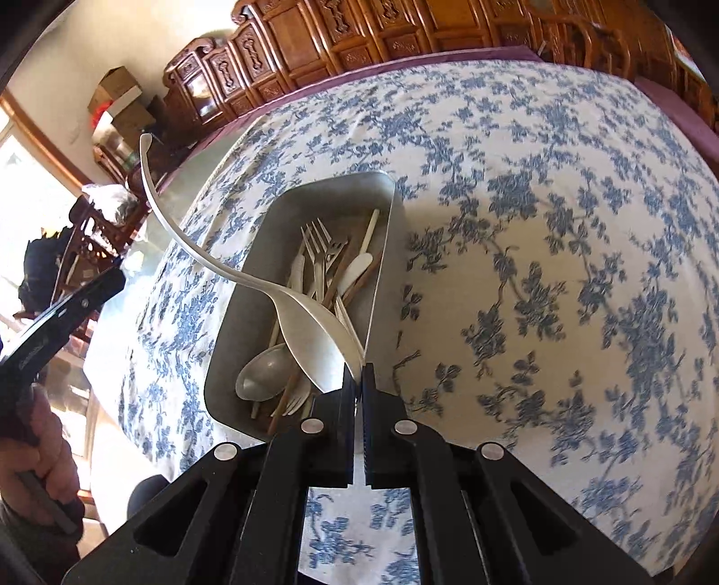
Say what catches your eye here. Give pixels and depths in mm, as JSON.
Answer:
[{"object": "large white spoon", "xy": [310, 333], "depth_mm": 138}, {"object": "metal spoon", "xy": [263, 374], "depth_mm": 191}, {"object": "grey metal tray", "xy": [341, 186], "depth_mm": 229}]

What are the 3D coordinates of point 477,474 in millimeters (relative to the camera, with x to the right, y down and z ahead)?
(33, 47, 60)

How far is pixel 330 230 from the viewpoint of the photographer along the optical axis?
264 mm

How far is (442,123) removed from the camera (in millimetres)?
295

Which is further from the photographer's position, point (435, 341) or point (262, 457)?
point (435, 341)

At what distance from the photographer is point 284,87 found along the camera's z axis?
3.427ft

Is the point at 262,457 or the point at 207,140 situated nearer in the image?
the point at 262,457

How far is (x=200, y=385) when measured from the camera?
0.246 metres

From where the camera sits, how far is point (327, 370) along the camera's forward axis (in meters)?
0.139

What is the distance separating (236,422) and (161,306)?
0.286m

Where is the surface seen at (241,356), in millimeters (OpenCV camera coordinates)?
(-94, 42, 208)

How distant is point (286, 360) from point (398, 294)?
98 millimetres

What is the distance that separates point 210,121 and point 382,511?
193.3cm

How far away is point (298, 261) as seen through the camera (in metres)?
0.254

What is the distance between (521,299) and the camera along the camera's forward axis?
0.564 ft

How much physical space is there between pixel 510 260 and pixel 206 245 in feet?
1.278

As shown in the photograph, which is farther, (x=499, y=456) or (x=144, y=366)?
(x=144, y=366)

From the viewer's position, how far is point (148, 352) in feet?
1.040
